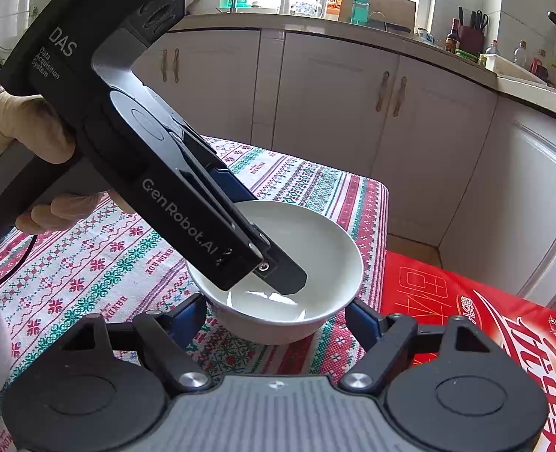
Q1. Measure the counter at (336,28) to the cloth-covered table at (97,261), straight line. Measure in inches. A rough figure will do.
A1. about 34 in

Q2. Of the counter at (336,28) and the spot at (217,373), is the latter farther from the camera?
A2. nope

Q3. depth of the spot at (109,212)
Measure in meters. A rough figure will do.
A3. about 0.27 m

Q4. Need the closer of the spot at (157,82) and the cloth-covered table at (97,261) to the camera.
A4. the cloth-covered table at (97,261)

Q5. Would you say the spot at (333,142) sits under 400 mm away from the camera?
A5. nope

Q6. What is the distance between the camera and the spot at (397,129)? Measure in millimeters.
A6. about 846 mm

